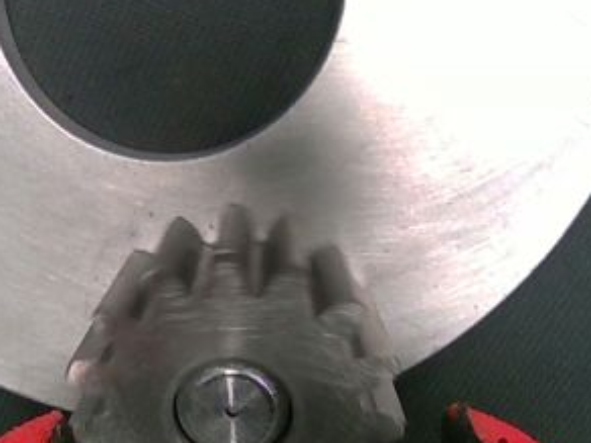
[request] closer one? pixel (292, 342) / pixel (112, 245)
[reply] pixel (292, 342)
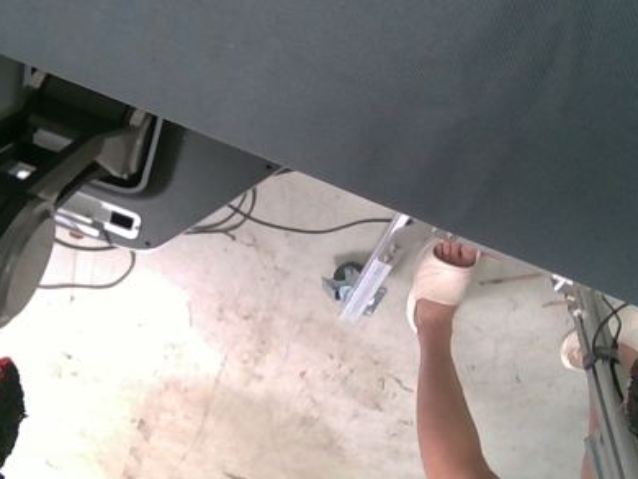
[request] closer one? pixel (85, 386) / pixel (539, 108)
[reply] pixel (539, 108)
